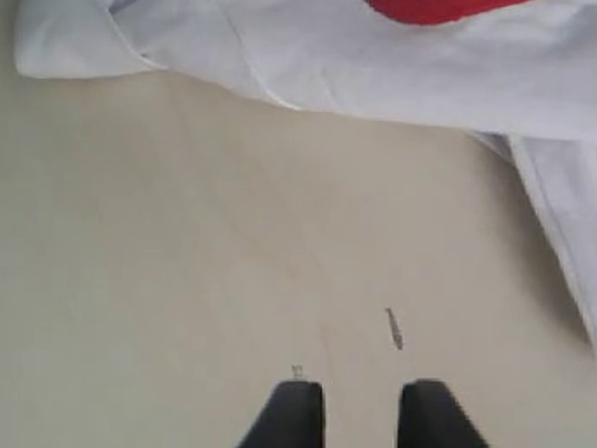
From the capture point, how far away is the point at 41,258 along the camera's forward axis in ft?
0.907

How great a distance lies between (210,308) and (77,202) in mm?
60

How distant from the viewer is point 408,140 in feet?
0.908

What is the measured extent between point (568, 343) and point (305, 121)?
0.110 meters

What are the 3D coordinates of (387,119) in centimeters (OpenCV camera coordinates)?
(2.9, -3.4, 28.1)

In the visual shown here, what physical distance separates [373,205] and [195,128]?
67mm

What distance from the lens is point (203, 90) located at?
0.297 meters

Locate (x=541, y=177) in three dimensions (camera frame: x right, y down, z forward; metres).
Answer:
(0.075, -0.014, 0.260)

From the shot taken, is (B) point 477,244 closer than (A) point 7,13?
Yes

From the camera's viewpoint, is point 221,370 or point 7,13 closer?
point 221,370

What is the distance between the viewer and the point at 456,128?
10.90 inches

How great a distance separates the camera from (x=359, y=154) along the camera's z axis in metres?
0.277

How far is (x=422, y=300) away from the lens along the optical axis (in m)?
0.252

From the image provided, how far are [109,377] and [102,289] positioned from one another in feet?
0.092

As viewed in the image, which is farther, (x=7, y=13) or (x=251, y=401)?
(x=7, y=13)

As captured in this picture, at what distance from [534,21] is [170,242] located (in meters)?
0.143

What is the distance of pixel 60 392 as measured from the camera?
0.837ft

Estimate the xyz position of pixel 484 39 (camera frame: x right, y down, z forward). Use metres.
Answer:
(0.063, -0.063, 0.287)

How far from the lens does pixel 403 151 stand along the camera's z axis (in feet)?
0.903

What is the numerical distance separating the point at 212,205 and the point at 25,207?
0.061m

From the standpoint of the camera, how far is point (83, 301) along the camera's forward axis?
26.8 cm
